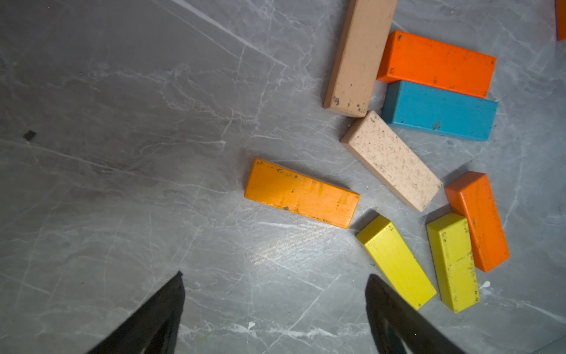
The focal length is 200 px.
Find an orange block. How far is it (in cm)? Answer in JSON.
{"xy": [470, 197], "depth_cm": 16.8}
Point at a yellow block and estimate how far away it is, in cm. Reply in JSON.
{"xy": [380, 239], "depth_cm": 16.3}
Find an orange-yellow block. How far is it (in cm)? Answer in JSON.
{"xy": [280, 188], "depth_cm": 14.4}
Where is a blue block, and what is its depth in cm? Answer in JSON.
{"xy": [419, 107], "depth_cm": 14.8}
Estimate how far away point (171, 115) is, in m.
0.139
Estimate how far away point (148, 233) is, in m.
0.150
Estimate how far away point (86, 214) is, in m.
0.141
